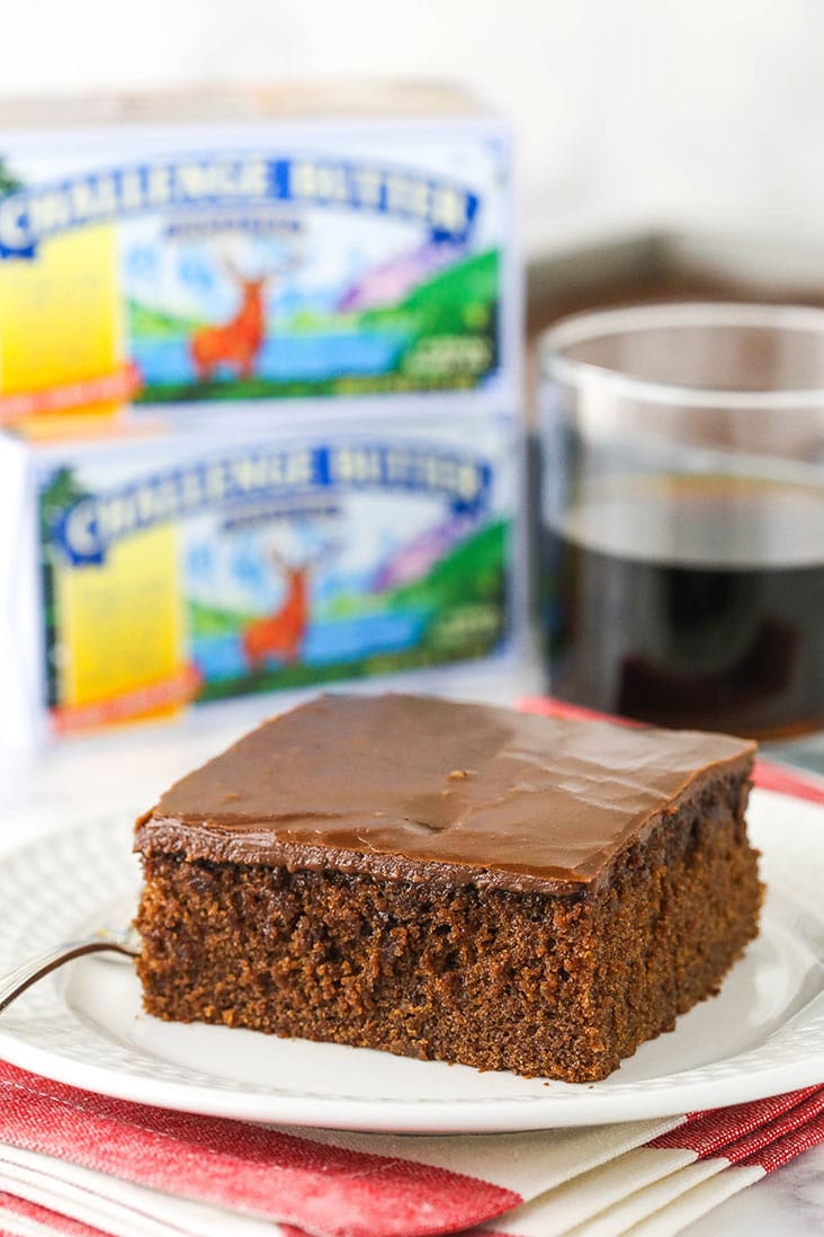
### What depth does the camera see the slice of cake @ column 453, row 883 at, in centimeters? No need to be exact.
around 43 cm

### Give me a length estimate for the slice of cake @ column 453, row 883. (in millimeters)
around 98 mm

